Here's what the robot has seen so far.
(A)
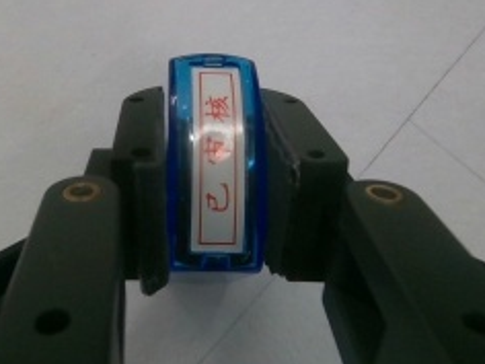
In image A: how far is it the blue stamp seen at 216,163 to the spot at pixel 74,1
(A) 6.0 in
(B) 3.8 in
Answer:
(B)
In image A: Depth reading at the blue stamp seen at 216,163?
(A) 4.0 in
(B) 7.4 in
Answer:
(A)
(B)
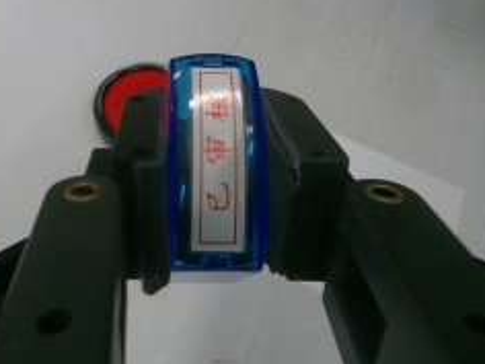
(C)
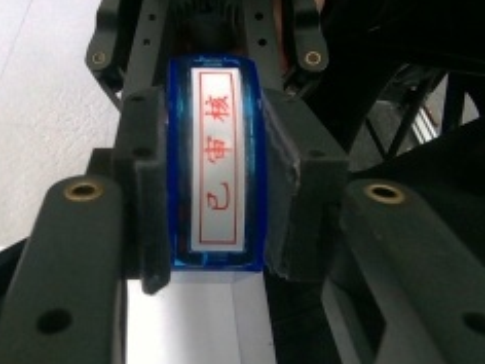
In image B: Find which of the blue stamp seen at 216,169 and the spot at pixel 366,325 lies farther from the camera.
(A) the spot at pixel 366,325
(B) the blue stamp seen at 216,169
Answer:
(B)
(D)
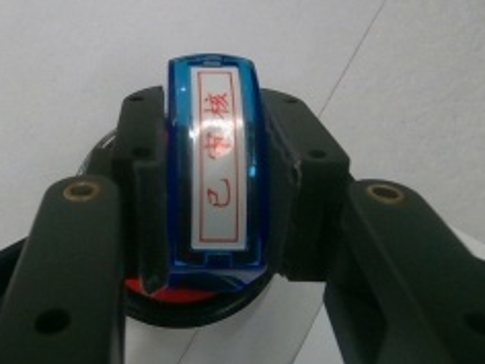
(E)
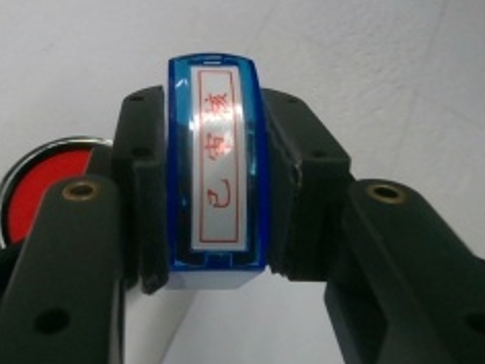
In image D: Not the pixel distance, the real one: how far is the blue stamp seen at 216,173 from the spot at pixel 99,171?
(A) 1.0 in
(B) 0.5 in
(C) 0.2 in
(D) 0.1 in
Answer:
(A)
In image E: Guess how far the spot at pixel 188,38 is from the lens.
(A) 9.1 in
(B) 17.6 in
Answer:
(A)
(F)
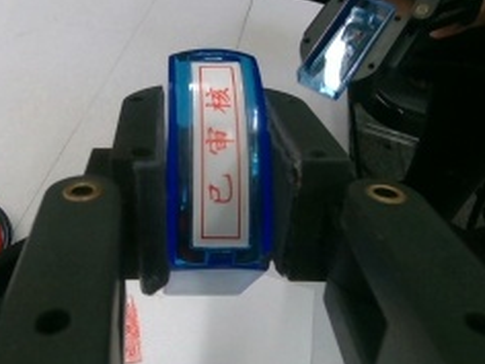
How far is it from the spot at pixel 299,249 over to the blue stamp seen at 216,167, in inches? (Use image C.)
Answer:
1.0 in
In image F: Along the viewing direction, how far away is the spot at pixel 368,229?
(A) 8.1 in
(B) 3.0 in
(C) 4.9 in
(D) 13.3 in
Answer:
(B)
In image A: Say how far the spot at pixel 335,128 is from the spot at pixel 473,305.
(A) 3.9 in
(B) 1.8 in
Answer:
(A)
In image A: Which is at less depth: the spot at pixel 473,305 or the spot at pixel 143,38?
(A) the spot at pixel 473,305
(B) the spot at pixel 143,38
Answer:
(A)
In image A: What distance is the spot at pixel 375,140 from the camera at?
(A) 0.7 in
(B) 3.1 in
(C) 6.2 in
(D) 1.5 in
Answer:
(C)
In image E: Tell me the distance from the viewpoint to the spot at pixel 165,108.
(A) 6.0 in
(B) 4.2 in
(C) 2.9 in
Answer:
(B)
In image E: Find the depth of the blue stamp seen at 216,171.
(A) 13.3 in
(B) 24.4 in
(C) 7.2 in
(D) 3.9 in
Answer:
(D)
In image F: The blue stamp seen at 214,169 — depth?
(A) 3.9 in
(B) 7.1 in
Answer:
(A)
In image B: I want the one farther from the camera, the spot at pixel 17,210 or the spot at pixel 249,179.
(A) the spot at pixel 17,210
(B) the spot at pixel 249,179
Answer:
(A)
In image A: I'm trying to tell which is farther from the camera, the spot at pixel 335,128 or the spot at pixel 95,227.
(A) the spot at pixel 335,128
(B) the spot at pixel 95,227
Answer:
(A)
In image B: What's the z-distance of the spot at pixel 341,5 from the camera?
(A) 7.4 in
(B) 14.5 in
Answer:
(B)
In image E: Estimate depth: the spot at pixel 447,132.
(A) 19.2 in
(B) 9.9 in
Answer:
(B)
